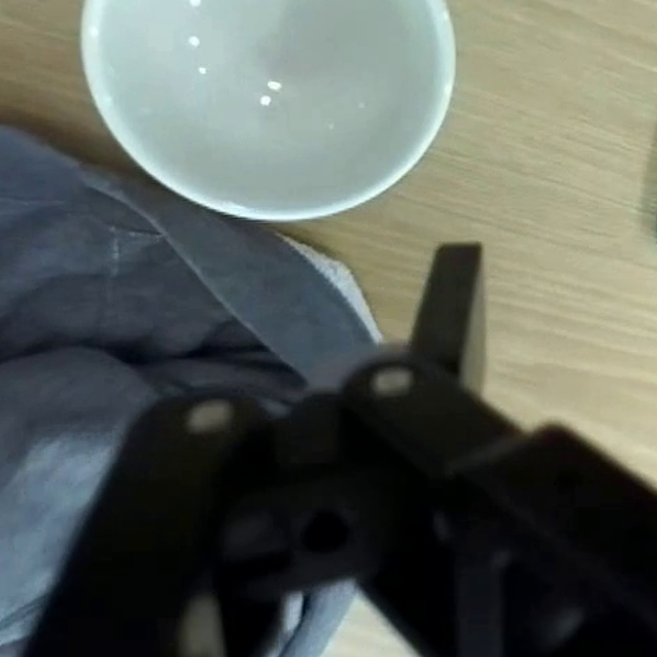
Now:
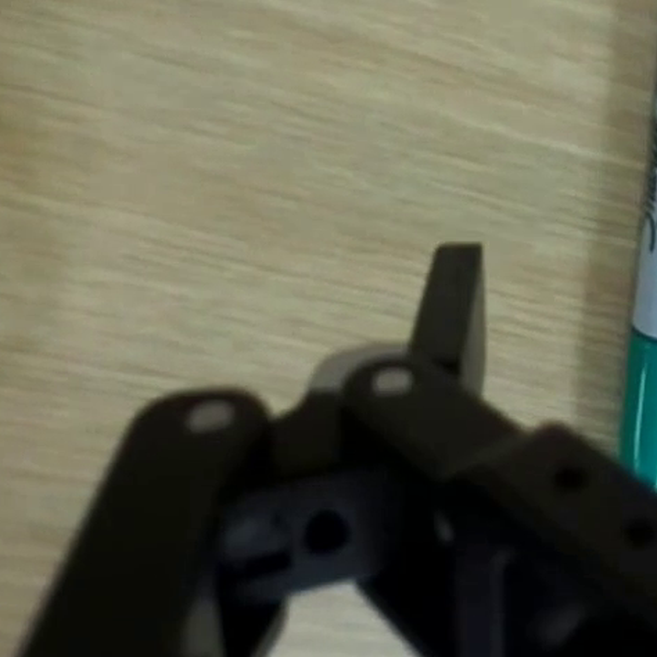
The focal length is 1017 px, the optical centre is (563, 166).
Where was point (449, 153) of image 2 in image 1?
[606, 67]
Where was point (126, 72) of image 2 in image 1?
[478, 21]
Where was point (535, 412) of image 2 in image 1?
[625, 189]
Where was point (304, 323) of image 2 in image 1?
[531, 138]
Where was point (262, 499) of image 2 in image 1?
on the gripper
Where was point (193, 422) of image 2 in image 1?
on the gripper
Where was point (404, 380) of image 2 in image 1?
on the gripper
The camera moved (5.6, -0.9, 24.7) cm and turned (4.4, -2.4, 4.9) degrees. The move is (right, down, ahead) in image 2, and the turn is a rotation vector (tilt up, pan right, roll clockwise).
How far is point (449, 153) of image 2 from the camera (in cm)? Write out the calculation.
Match in image 1: (606, 67)
Lens distortion: small
Without the rotation = (606, 67) rotated by (-4.4, 2.4, -4.9) degrees = (643, 140)
Shift in x = 643 - 449 = 194 px
Pixels from centre = 643 - 563 = 80 px
Depth = (focal length * move right - pixels from centre * move ahead) / shift = (1017 * 5.6 - 80 * 24.7) / 194 = (5695.2 - 1976) / 194 = 3719.2 / 194 = 19.2 cm
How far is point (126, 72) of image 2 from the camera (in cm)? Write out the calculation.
Match in image 1: (478, 21)
Lens distortion: small
Without the rotation = (478, 21) rotated by (-4.4, 2.4, -4.9) degrees = (513, 106)
Shift in x = 513 - 126 = 387 px
Pixels from centre = 513 - 563 = -50 px
Depth = (focal length * move right - pixels from centre * move ahead) / shift = (1017 * 5.6 - (-50) * 24.7) / 387 = (5695.2 - (-1235)) / 387 = 6930.2 / 387 = 17.9 cm
